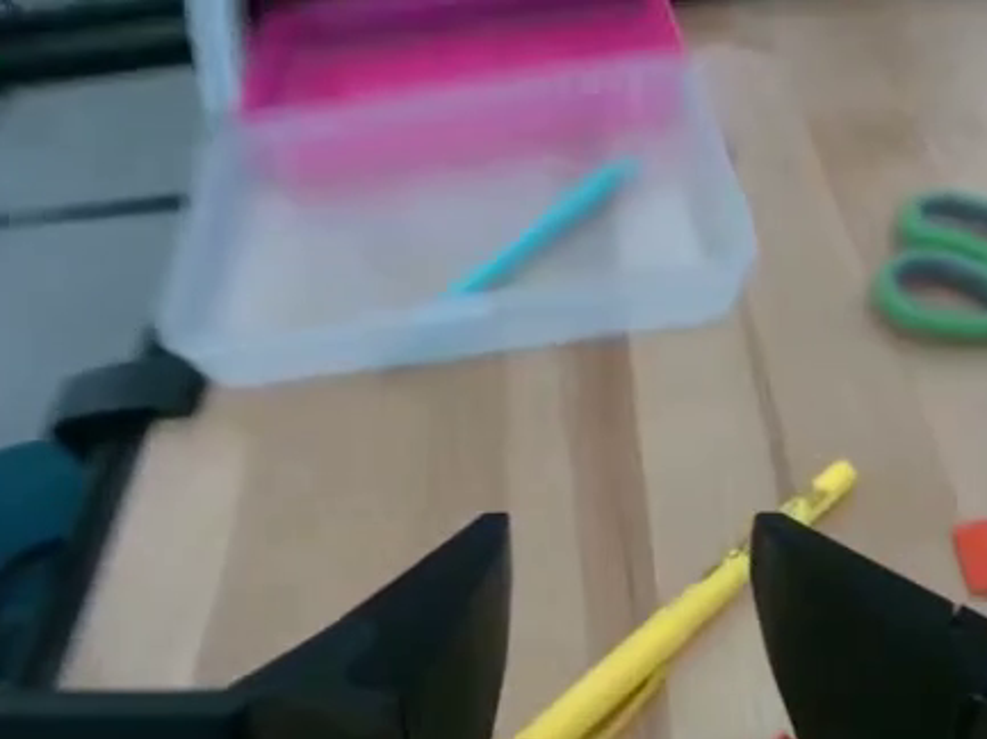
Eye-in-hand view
The horizontal and vertical correction to target the yellow highlighter at 568,733 is 0.8 cm left and 8.7 cm down.
Ignoring sideways offset, the teal pen at 580,204 is ahead of the fingertips along the tool axis by 23.8 cm.
The sideways and vertical offset from the gripper's axis to the teal pen at 580,204 is 0.1 cm left and 2.9 cm up.
